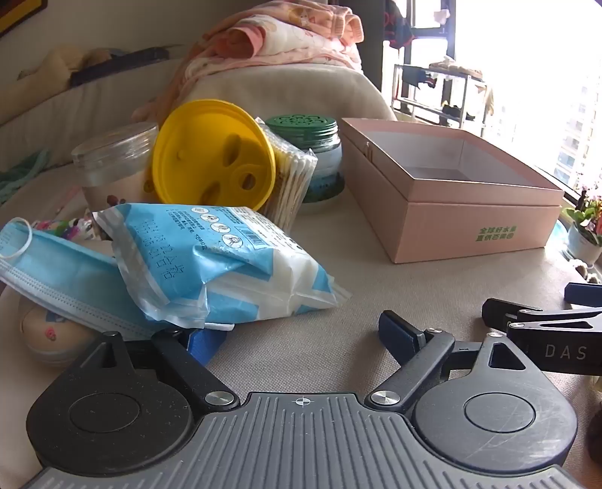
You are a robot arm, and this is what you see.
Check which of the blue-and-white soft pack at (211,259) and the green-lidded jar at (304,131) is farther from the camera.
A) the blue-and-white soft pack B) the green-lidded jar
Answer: B
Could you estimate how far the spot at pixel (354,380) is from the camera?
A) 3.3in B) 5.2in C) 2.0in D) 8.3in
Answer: B
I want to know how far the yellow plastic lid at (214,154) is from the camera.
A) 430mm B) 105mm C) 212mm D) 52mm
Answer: C
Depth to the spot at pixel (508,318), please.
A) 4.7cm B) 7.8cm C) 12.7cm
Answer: C
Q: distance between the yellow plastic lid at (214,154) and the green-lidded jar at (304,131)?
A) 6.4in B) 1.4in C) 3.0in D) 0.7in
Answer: C
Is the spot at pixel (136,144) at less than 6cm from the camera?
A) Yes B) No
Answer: B
